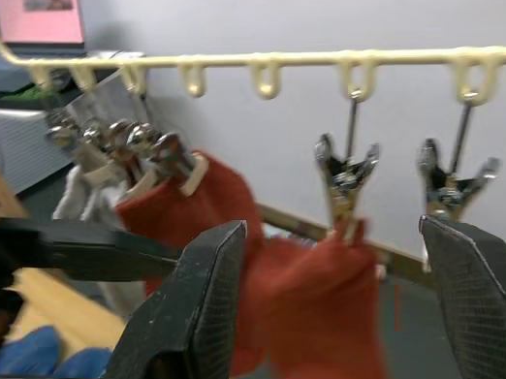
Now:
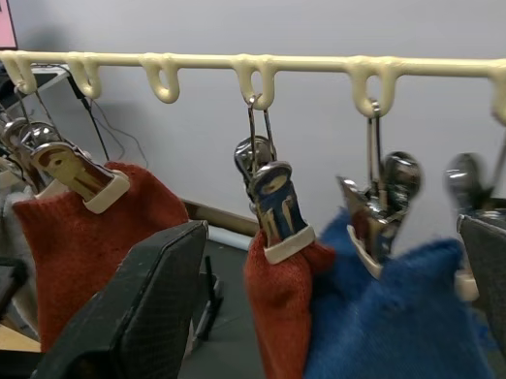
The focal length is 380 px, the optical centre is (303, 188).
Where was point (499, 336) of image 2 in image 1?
on the gripper
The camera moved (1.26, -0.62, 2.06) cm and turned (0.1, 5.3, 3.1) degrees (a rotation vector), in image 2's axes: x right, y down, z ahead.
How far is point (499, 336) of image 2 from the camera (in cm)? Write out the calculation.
In image 1: it moves with the camera, so can't triangulate
Estimated depth: about 8.2 cm
